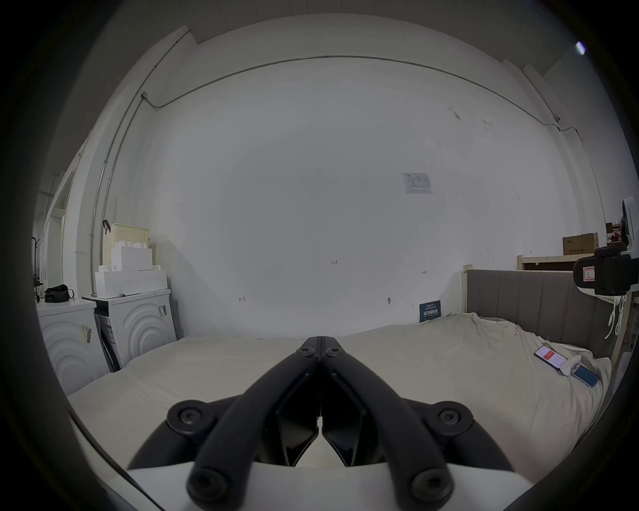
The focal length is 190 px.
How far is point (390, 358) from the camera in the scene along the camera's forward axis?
721 mm

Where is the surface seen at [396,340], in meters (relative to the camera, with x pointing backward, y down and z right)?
(-0.899, 0.453, 0.410)

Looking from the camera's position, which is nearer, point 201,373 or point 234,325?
point 201,373

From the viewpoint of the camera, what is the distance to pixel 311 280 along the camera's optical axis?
1.185 m

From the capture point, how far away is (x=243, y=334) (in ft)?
3.880

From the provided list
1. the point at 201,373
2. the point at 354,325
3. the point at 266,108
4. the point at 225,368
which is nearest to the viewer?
the point at 201,373

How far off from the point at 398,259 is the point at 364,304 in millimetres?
370

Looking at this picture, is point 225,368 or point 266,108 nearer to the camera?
point 225,368

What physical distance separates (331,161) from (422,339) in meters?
1.256

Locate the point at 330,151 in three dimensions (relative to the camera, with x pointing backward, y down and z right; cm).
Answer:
(-122.0, -74.9, 7.4)

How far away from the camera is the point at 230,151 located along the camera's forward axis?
4.128 feet

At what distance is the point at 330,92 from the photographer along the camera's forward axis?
125.2 cm

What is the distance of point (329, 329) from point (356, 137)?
138.6 centimetres

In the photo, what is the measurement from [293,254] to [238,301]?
1.666ft

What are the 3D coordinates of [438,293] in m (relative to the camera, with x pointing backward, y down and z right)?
(-1.148, 0.266, 0.833)

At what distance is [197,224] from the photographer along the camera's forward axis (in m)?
1.240

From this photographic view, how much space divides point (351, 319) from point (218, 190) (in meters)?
1.330

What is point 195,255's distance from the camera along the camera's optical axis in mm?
1229

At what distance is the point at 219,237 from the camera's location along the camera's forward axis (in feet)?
4.021

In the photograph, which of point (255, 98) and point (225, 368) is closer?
point (225, 368)

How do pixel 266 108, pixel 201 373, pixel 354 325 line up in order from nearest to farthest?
pixel 201 373
pixel 354 325
pixel 266 108

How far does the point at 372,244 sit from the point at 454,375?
88.3cm

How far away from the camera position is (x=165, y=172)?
1.287 meters
